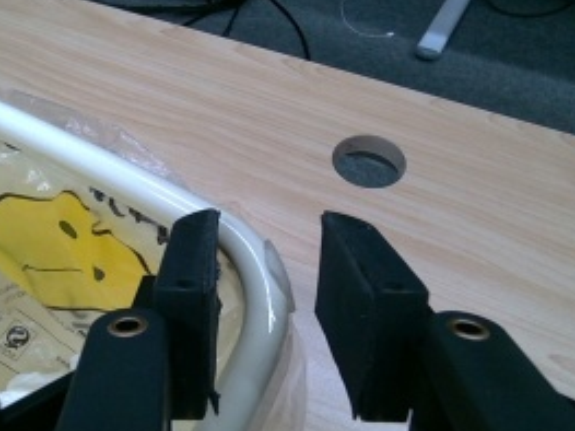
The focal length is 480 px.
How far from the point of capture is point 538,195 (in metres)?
0.326

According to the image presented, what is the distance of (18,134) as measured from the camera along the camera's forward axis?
5.25 inches

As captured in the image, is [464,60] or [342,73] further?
[464,60]

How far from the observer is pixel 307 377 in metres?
0.248

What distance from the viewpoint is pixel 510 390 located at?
2.34 inches

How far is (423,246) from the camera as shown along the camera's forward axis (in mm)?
300

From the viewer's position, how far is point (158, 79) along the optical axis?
15.19 inches

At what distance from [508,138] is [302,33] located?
4.182ft

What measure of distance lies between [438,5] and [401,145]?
4.868 feet

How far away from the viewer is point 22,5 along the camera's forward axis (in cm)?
44.9

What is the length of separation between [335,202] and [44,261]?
0.193 m

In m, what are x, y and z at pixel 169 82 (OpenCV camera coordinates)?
(-0.098, -0.110, 0.384)

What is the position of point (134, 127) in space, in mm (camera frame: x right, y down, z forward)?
(-117, -67, 352)

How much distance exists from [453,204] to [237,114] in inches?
6.55

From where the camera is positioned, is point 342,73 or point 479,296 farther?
point 342,73

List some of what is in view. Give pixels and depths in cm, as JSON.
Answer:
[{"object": "table", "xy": [366, 158], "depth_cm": 34.3}]

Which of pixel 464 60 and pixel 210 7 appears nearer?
pixel 464 60

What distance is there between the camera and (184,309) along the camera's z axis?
0.230 feet
